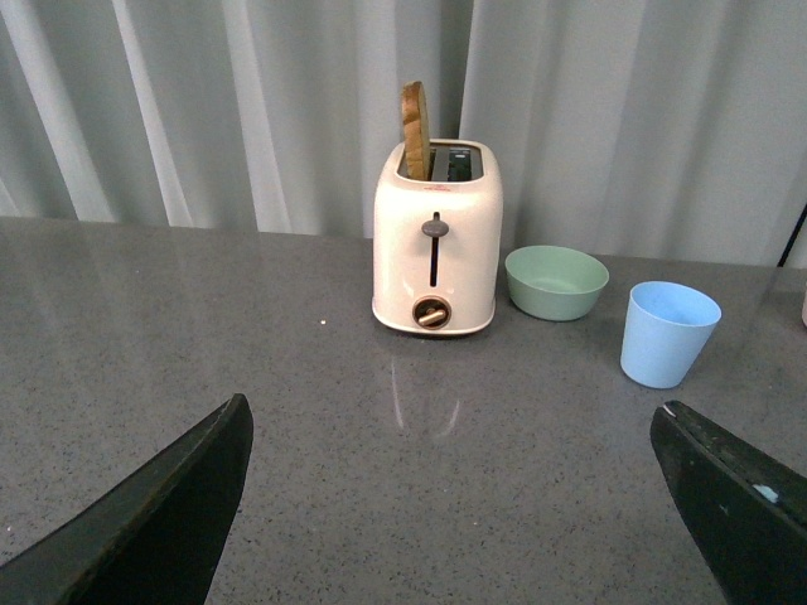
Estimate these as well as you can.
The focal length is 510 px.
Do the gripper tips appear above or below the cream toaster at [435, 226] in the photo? below
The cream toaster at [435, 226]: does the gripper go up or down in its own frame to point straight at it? down
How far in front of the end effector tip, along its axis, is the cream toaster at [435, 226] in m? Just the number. 0.347
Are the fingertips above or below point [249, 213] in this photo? below
